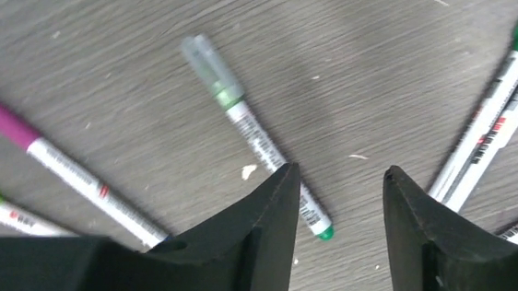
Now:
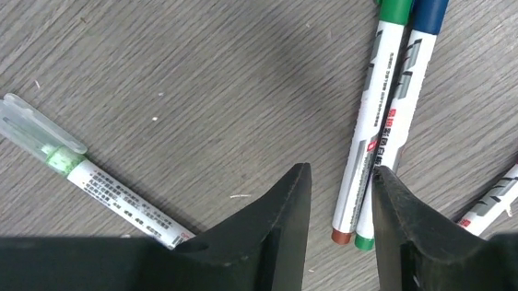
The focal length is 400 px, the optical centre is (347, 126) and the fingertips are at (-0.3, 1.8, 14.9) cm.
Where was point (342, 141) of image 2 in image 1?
[454, 133]
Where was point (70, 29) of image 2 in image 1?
out of view
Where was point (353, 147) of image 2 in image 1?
[464, 139]
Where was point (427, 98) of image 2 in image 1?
out of view
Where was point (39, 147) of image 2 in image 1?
[212, 82]
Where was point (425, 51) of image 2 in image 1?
out of view
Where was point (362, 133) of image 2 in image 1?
[476, 130]
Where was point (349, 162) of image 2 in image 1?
[458, 150]
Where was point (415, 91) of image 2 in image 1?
out of view
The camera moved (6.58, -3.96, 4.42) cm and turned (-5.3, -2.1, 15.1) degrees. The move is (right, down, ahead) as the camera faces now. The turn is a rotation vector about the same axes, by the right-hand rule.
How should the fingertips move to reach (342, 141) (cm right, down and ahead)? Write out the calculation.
In image 1: (454, 133)
Lens distortion: small
With the camera's turn undone = (454, 133) rotated by (5.3, 2.1, -15.1) degrees = (464, 66)
Shift in x = 464 - 342 = 122 px
Pixels from centre = 464 - 347 = 117 px
Depth = (focal length * move right - pixels from centre * move ahead) / shift = (400 * 6.58 - 117 * 4.42) / 122 = (2632 - 517.14) / 122 = 2114.86 / 122 = 17.3 cm
Right of the camera = (x - centre x) * depth / focal length = (342 - 347) * 17.3 / 400 = -0.2 cm
Down from the camera = (y - centre y) * depth / focal length = (141 - 126) * 17.3 / 400 = 0.6 cm
Offset = (right, down, depth) - fingertips = (-0.2, 0.6, 17.3) - (-0.3, 1.8, 14.9) = (0.1, -1.2, 2.4) cm
Between the fingers? no
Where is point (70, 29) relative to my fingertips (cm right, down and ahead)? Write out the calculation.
In image 1: out of view, so can't triangulate
Estimated depth: about 16.3 cm
Right of the camera = (x - centre x) * depth / focal length = (70 - 347) * 16.3 / 400 = -11.3 cm
Down from the camera = (y - centre y) * depth / focal length = (29 - 126) * 16.3 / 400 = -4.0 cm
Offset = (right, down, depth) - fingertips = (-11.3, -4.0, 16.3) - (-0.3, 1.8, 14.9) = (-11.0, -5.8, 1.4) cm
Between the fingers? no
